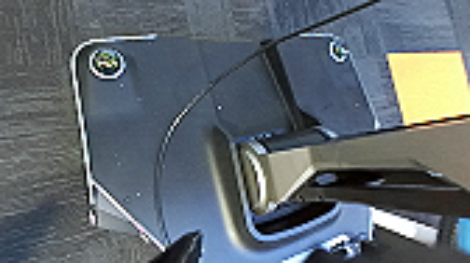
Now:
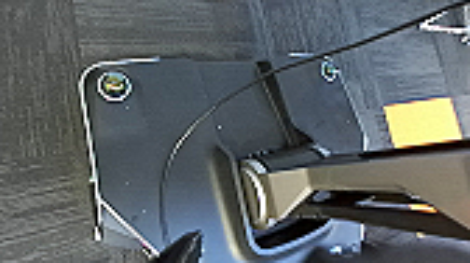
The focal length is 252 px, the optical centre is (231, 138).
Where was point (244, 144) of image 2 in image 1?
[245, 126]
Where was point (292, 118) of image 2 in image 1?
[297, 101]
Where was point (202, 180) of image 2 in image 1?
[200, 162]
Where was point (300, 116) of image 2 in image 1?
[306, 98]
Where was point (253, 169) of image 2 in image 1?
[253, 150]
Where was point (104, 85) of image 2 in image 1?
[96, 62]
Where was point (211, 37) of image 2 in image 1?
[214, 19]
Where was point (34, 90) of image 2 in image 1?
[33, 73]
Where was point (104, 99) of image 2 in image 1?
[97, 76]
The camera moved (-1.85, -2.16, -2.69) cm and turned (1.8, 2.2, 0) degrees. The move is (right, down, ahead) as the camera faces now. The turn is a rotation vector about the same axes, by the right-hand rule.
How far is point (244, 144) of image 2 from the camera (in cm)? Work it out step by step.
In image 1: (245, 126)
Lens distortion: small
Corrected for the turn = (245, 126) rotated by (-1.8, -2.2, 0) degrees = (235, 134)
Parallax in y = 134 - 144 = -10 px
Pixels from centre = 134 - 138 = -4 px
Depth = (focal length · move down - pixels from centre · move ahead) / parallax = (252 · (-2.16) - (-4) · (-2.69)) / (-10) = (-544.32 - 10.76) / (-10) = -555.08 / (-10) = 55.5 cm
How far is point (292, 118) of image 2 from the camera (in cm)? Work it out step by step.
In image 1: (297, 101)
Lens distortion: small
Corrected for the turn = (297, 101) rotated by (-1.8, -2.2, 0) degrees = (287, 109)
Parallax in y = 109 - 118 = -9 px, too small to triangulate
Depth by eye ≈ 60.6 cm
